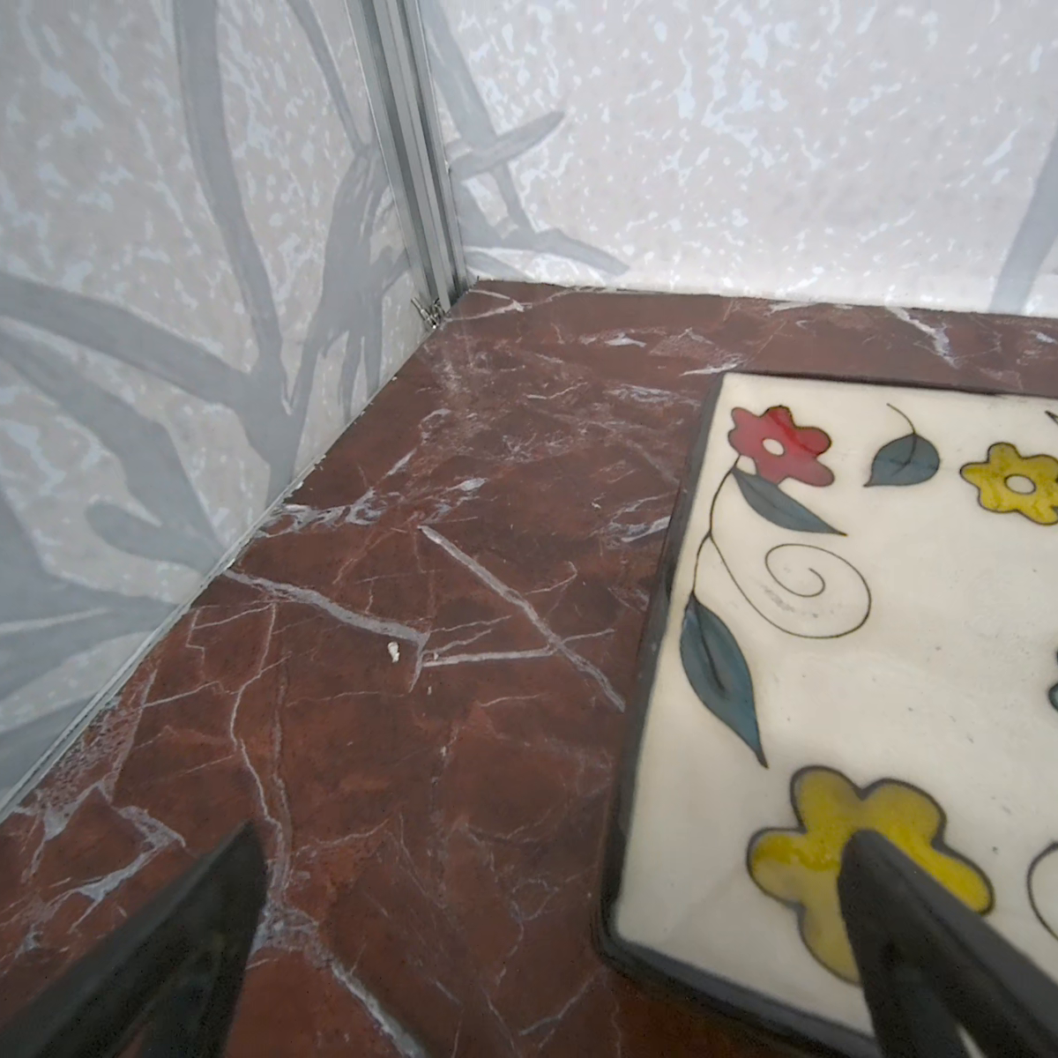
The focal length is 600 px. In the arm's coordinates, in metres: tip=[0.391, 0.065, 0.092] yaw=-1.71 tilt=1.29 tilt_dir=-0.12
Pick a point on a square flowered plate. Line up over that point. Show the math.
Square flowered plate: pixel (1024, 629)
Going straight down, the gripper lands at: (572, 998)
Offset right in the image ≈ 0.135 m
Offset up in the image ≈ 0.069 m
Image right, in the arm's axes = (cos(yaw), sin(yaw)) = (cos(-1.71), sin(-1.71)) = (-0.139, -0.990)
Image up, in the arm's axes = (-sin(yaw), cos(yaw)) = (0.990, -0.139)
Move = offset right × image right + offset up × image up = 0.135 × (-0.139, -0.990) + 0.069 × (0.990, -0.139) = (0.050, -0.143) m
Target = tip + move = (0.391, 0.065) + (0.050, -0.143) = (0.441, -0.078) m
Length of the move = √(0.050² + (-0.143)²) = 0.151 m
Already lined up (within 0.02 m)? 0.151 ≥ 0.02, so no
